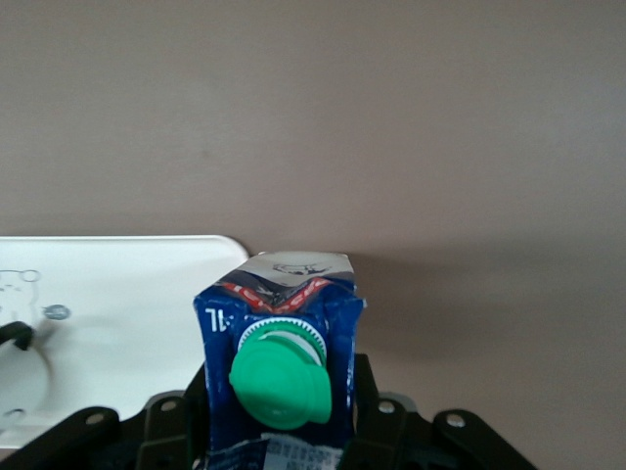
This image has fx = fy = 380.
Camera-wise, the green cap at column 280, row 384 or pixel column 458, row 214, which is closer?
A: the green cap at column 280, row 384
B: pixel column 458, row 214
A
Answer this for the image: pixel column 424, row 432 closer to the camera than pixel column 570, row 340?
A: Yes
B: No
A
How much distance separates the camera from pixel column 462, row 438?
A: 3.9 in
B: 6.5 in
A
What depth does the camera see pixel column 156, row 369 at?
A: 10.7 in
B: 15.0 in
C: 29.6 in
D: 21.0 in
B
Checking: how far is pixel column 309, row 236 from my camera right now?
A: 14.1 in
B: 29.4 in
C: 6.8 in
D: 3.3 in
A
